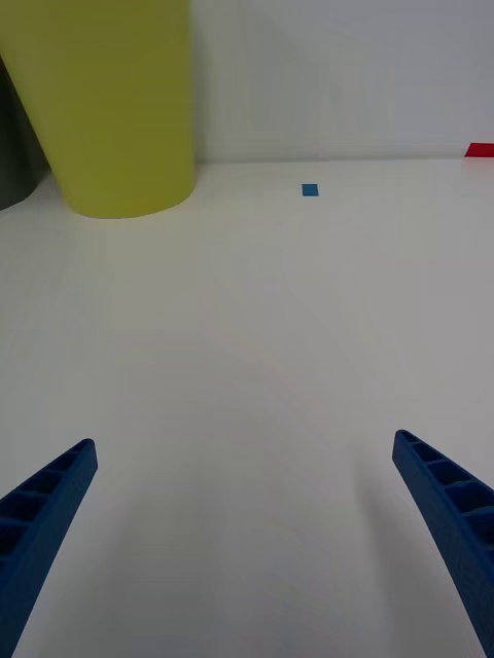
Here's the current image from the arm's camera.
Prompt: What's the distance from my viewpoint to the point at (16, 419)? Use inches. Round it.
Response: About 9 in.

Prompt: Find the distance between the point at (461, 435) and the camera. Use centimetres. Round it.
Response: About 21 cm.

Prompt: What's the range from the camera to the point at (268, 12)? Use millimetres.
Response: About 462 mm.

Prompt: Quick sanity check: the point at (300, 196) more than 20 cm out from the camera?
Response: Yes.

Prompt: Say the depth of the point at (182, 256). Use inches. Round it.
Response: About 15 in.

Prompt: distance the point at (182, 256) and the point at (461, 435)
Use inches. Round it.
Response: About 11 in.

